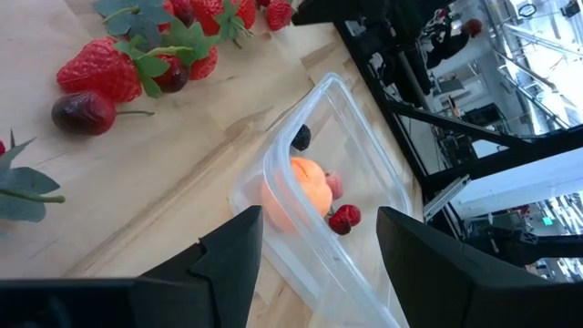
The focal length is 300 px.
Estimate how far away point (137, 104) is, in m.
0.172
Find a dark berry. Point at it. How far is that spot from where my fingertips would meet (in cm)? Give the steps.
Where the fingertips would meet: at (321, 220), depth ≈ 11.0 cm
Dark berry: at (170, 81), depth ≈ 17.7 cm
Ahead = object depth - fingertip depth = 17.7 - 11.0 = 6.7 cm
Right of the fingertips ≈ -8.4 cm
Down from the fingertips ≈ -7.2 cm
Distance = √(ahead² + right² + down²) = √(6.7² + (-8.4)² + (-7.2)²) = 12.9 cm
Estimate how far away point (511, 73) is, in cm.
306.3
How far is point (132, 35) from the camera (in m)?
0.175
